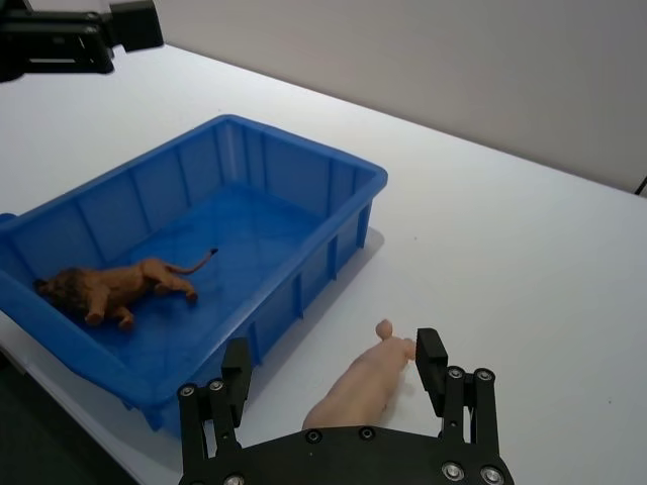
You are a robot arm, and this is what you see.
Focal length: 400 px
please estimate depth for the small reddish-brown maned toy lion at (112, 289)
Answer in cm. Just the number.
27.9
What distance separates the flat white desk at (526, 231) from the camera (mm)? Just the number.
387
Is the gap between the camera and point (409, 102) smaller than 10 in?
no
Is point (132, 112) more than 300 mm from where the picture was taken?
yes
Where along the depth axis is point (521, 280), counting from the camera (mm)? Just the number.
339
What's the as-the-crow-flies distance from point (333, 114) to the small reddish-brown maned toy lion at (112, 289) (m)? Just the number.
0.389
